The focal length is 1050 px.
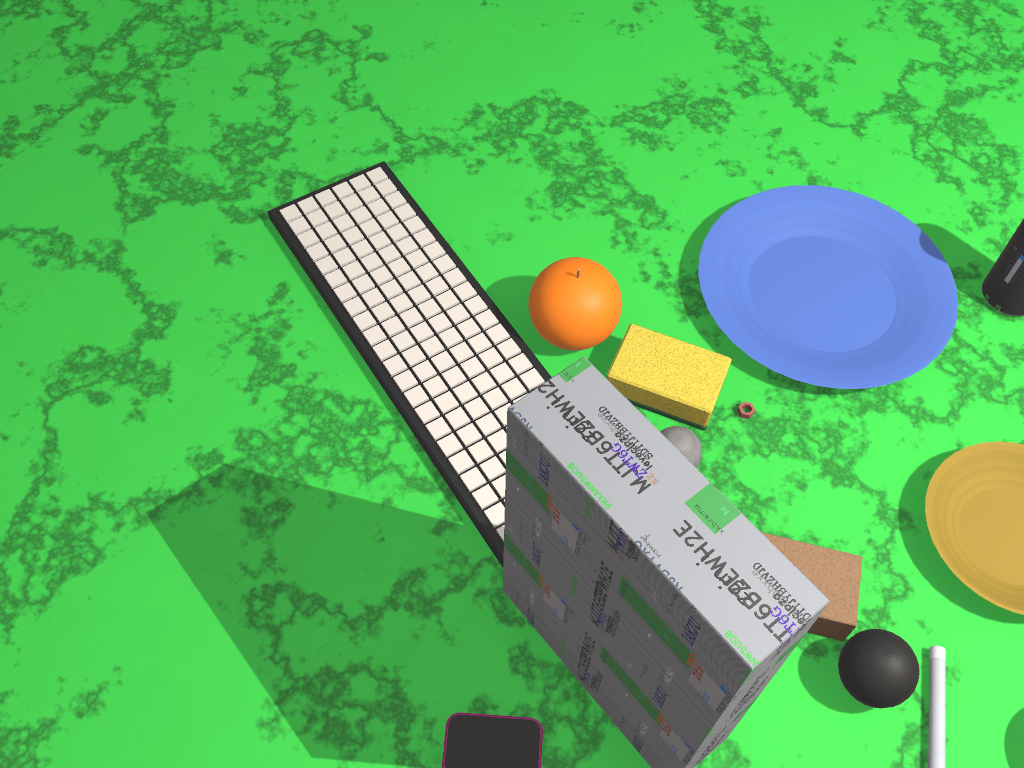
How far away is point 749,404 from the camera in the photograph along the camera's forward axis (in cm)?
91.9

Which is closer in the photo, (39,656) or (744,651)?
(744,651)

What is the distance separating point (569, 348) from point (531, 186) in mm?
220

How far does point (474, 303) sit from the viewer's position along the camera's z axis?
96.1 cm

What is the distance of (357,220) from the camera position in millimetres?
1013

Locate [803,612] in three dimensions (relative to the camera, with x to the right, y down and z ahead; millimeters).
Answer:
(148, 116, 530)

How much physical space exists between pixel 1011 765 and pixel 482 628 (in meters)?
0.401

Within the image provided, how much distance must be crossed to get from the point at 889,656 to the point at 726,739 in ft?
0.435

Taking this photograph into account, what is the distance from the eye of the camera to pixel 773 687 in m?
0.792

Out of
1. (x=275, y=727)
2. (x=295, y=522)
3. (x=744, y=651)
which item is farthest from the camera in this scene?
(x=295, y=522)

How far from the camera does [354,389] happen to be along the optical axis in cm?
92.9

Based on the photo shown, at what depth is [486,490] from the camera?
858 millimetres

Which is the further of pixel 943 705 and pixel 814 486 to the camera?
pixel 814 486

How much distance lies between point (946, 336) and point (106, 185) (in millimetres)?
824

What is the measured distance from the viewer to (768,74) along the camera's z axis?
3.803 ft

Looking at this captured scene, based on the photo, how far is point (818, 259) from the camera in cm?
101.3

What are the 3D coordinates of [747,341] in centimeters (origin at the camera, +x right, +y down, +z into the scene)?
(21.2, -3.8, 94.3)
